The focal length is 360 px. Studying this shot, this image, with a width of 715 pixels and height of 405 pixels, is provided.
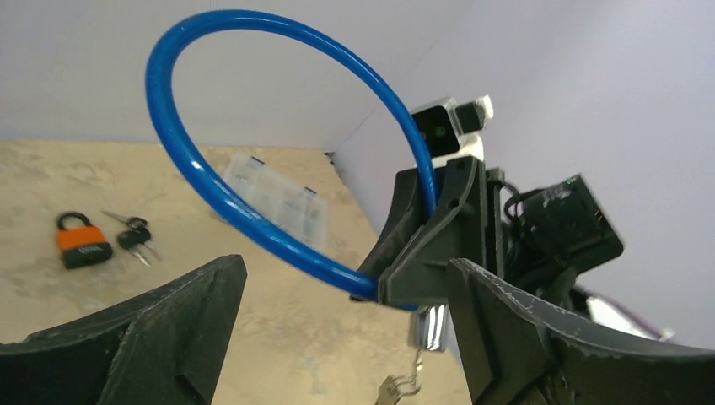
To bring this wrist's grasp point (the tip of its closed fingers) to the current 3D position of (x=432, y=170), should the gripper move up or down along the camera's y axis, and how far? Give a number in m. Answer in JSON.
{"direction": "up", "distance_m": 0.049}

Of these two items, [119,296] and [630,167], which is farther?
[630,167]

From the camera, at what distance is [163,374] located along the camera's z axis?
88 mm

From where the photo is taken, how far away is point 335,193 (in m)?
0.852

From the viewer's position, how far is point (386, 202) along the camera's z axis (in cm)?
90.4

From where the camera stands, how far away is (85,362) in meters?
0.063

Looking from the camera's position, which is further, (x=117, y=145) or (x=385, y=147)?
(x=385, y=147)

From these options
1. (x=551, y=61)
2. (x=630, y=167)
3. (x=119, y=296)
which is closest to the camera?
(x=119, y=296)

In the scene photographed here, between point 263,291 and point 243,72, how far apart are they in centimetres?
34.6

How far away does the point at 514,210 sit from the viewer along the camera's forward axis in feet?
1.032

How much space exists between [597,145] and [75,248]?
2.587 feet

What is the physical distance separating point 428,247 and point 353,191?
0.747m

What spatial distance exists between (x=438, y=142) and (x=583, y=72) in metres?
0.516

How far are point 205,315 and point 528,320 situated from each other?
0.091m

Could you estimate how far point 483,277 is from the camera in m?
0.114

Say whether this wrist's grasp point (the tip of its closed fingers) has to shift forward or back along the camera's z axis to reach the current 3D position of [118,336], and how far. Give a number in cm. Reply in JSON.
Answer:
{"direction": "back", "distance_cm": 7.6}

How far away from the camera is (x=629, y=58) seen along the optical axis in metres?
0.601

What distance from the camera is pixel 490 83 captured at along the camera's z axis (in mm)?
736

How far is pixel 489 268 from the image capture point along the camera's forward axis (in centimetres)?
24.2

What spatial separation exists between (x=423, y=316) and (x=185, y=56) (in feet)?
1.562

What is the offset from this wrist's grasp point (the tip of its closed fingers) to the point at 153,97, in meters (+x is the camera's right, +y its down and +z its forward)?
(-0.085, -0.072, 0.011)

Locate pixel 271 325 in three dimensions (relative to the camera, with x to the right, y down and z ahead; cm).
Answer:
(-13.6, 17.6, 53.2)

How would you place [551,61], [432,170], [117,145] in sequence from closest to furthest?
1. [432,170]
2. [117,145]
3. [551,61]

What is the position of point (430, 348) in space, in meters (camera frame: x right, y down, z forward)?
(0.041, 0.087, 0.221)

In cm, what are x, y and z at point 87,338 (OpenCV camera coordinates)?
(-5.1, 2.5, 6.6)

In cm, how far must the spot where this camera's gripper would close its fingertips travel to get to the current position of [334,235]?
61.4

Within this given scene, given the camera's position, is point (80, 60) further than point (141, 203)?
No
